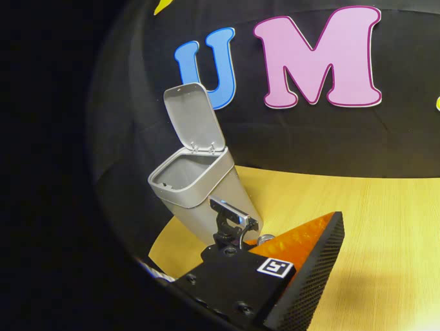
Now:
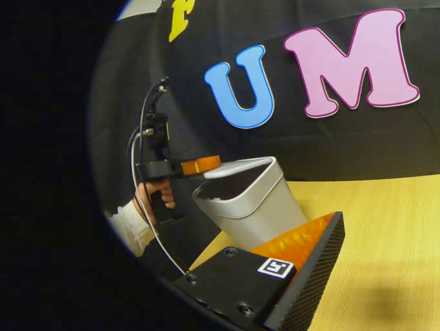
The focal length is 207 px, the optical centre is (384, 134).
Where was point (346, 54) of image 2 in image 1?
[312, 48]
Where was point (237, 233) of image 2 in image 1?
[189, 222]
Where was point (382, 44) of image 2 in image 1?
[351, 42]
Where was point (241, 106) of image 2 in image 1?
[204, 87]
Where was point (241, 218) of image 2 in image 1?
[192, 208]
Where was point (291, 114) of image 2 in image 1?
[251, 101]
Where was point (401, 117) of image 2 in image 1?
[360, 118]
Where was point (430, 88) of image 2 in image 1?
[392, 94]
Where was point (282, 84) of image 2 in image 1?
[245, 70]
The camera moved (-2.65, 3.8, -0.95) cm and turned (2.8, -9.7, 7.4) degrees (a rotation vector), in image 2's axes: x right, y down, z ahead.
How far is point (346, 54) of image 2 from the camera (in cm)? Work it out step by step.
In image 1: (312, 48)
Lens distortion: too large to triangulate
Estimated depth ≈ 51.3 cm
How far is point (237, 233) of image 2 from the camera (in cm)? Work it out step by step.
In image 1: (189, 222)
Lens distortion: too large to triangulate
Estimated depth ≈ 32.4 cm
